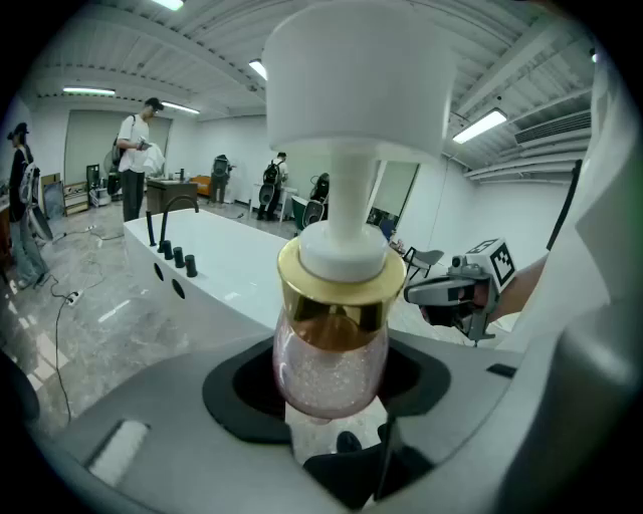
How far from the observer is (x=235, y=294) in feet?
1.726

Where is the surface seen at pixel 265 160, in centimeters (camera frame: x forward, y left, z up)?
(356.1, 156.3, 258.9)

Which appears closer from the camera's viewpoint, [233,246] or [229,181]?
[233,246]

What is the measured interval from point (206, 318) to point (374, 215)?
3768 millimetres

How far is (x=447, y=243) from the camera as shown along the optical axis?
10.340ft

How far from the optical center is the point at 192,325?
0.668 meters

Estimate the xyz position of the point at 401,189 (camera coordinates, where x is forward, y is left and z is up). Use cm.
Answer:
(325.5, -187.3, 160.5)

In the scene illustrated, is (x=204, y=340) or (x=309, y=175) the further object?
(x=309, y=175)

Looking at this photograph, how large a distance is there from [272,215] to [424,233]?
12.279 ft

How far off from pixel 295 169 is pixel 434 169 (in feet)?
11.233

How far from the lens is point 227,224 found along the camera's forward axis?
3.720 feet

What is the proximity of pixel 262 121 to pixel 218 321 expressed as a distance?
16.423 ft

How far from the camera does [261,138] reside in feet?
11.140

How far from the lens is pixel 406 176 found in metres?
3.124

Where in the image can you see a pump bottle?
(332, 366)

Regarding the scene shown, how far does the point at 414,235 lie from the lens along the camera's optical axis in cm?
334.4

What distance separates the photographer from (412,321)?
1605 millimetres

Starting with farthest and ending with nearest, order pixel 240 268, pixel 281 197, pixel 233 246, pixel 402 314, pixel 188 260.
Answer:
1. pixel 281 197
2. pixel 402 314
3. pixel 233 246
4. pixel 240 268
5. pixel 188 260
